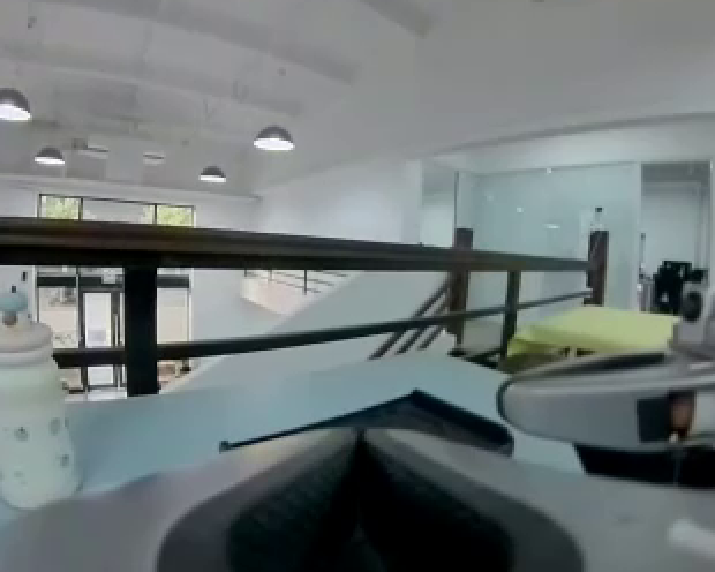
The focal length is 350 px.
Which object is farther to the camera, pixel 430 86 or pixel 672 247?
pixel 672 247

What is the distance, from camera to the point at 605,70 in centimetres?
237.6

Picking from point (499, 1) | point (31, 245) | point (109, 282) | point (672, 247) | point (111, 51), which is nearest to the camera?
point (31, 245)

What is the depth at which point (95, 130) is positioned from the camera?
4.56 metres

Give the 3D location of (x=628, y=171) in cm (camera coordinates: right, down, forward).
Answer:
(353.9, -143.0, 373.6)

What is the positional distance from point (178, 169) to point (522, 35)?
5.64 m

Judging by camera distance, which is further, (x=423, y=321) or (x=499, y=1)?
(x=499, y=1)

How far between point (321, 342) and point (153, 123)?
5936 mm

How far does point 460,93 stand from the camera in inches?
137.79

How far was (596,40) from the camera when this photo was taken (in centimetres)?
236.3

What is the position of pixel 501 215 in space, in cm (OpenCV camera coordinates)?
(224.0, -107.2, 511.1)

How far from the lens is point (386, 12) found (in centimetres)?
317.0

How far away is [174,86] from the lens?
4.16 metres

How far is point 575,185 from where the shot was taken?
4279 mm

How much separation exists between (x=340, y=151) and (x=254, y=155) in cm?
259.6

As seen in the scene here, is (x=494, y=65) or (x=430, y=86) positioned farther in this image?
(x=430, y=86)

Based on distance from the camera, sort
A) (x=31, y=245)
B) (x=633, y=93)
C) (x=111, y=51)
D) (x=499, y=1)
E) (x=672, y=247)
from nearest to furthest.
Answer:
(x=31, y=245) < (x=633, y=93) < (x=499, y=1) < (x=111, y=51) < (x=672, y=247)

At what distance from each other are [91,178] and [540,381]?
6.72 m

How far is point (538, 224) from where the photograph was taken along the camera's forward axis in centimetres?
468.4

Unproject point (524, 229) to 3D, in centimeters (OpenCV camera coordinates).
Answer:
(248.4, -81.6, 484.6)

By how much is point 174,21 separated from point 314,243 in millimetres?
4215

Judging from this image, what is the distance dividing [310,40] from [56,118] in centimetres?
419.1

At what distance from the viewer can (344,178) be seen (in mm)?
5153
